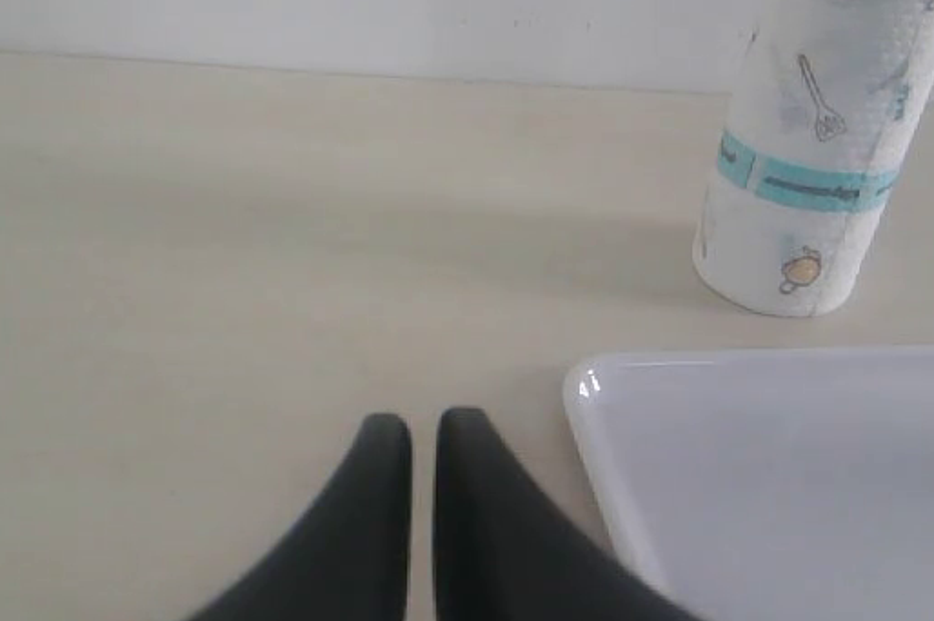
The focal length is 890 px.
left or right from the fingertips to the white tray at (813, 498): right
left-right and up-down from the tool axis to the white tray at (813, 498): 14.3 cm to the right and 12.2 cm down
